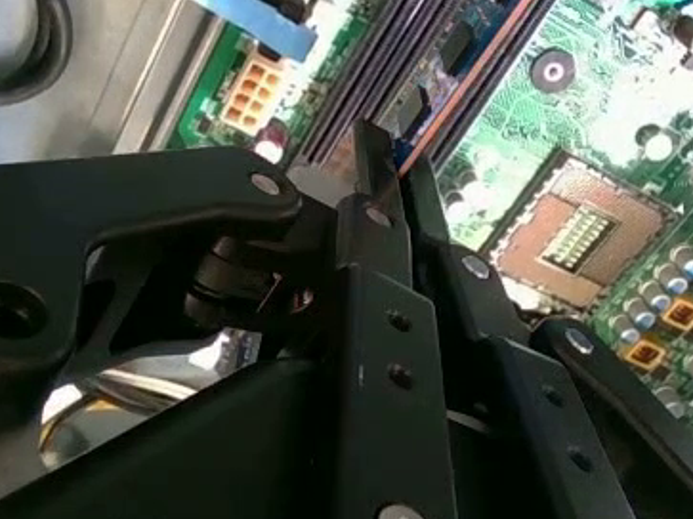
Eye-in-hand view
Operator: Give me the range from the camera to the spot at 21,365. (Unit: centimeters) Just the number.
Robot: 6.5
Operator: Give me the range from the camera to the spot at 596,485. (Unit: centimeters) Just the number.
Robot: 8.0
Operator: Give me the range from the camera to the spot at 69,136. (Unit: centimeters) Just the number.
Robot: 21.7
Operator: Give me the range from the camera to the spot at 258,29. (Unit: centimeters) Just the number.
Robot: 16.7
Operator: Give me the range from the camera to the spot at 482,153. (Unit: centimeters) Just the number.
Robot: 20.9
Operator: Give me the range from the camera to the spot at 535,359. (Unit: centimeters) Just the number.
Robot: 10.0
